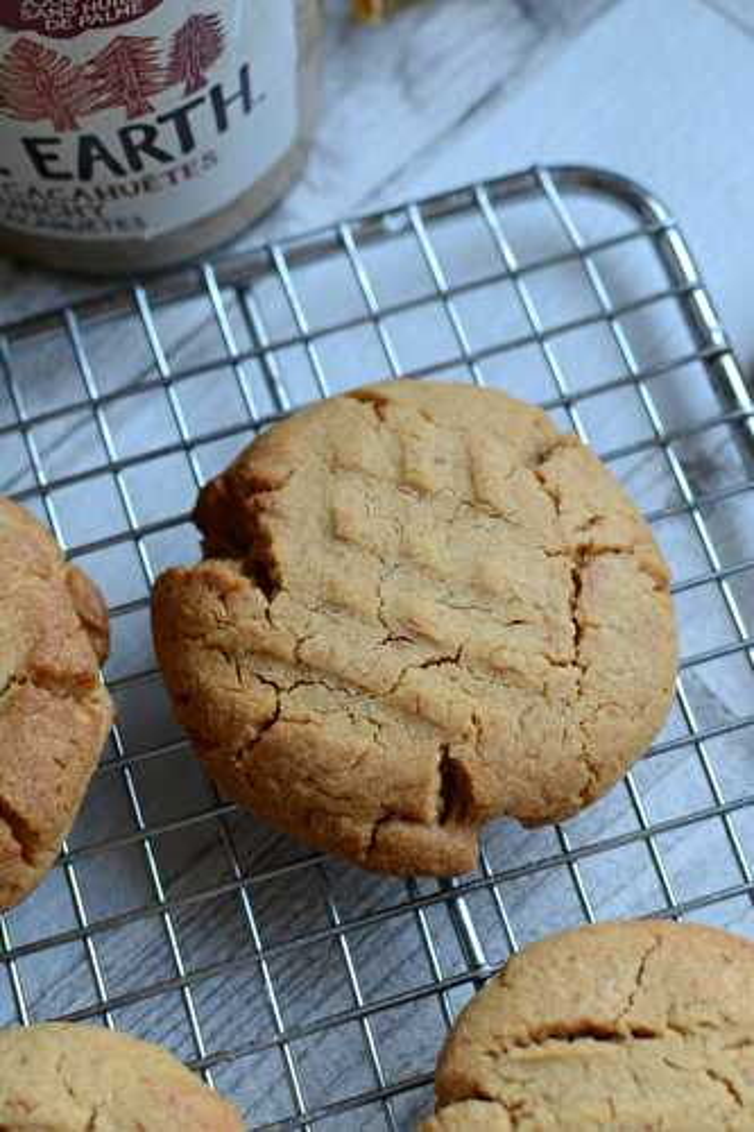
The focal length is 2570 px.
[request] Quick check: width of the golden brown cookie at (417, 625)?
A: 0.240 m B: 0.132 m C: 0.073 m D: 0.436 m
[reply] C
